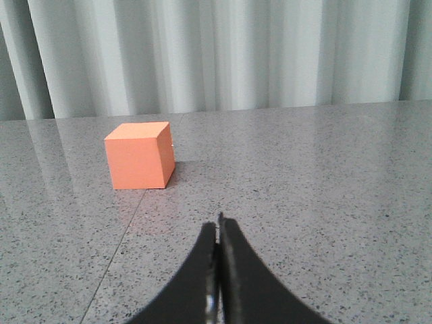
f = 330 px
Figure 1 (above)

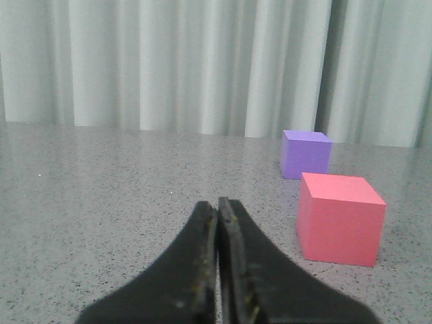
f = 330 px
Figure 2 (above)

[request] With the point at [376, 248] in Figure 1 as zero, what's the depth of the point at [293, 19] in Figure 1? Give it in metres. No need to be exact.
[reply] Roughly 0.39 meters.
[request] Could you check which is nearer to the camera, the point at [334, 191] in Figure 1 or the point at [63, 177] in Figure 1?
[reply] The point at [334, 191] in Figure 1.
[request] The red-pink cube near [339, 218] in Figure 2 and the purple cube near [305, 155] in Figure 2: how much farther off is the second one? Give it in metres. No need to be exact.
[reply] Roughly 0.19 meters.
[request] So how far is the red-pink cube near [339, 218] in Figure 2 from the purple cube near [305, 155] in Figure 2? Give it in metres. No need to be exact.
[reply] Roughly 0.20 meters.
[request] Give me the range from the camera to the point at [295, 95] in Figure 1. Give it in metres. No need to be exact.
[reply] Roughly 0.70 meters.
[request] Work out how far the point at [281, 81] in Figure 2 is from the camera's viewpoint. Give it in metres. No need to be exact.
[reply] Roughly 0.71 meters.
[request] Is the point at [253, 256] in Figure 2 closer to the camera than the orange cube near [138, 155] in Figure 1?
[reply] Yes.
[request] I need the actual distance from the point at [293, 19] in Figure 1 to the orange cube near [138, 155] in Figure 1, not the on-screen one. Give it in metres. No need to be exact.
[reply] Roughly 0.45 meters.
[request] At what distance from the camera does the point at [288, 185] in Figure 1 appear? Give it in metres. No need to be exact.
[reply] Roughly 0.37 meters.
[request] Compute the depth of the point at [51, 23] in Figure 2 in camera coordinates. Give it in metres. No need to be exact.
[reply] Roughly 0.70 meters.
